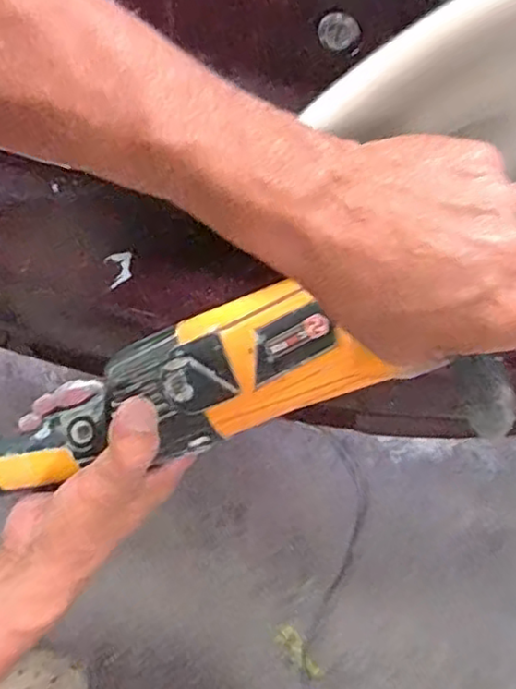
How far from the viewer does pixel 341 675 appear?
1.062 meters

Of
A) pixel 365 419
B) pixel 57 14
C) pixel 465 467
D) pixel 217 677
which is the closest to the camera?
pixel 57 14

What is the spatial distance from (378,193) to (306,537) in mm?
981

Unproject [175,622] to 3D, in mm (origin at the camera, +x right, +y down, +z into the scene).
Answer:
(-131, 449, 1100)

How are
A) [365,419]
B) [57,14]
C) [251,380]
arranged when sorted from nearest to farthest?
[57,14] < [251,380] < [365,419]

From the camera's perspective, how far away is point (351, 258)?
0.246m

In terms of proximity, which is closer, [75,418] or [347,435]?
[75,418]

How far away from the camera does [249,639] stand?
108.7cm

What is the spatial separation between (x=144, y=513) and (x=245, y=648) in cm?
78.7

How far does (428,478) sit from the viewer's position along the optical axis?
3.878 ft

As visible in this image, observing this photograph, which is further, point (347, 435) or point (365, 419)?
point (347, 435)

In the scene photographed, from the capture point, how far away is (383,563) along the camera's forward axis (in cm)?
113.8

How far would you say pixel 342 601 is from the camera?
1110mm

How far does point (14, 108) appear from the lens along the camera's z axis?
24.9 cm

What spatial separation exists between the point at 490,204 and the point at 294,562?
0.977 metres

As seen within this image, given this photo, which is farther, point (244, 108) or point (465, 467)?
point (465, 467)

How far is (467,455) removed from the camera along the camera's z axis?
1186mm

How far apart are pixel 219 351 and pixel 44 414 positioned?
126 millimetres

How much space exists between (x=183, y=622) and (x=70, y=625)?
18.1 centimetres

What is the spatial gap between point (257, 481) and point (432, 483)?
31.6 cm

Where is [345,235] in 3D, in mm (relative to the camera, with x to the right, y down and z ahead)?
(33, -41, 244)

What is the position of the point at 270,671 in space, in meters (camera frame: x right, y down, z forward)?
(0.023, 0.518, 1.069)

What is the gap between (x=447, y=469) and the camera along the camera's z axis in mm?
1183
